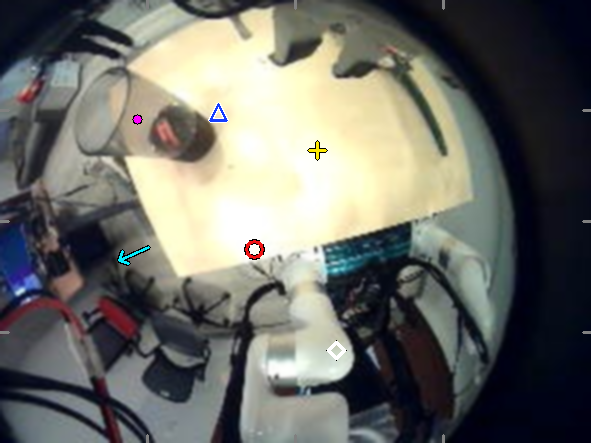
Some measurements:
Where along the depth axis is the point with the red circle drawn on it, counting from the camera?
392mm
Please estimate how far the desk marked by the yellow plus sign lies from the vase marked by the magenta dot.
333mm
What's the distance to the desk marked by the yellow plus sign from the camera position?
359mm
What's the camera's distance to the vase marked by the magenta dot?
100mm
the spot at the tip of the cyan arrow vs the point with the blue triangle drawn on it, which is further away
the spot at the tip of the cyan arrow
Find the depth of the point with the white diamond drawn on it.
189mm
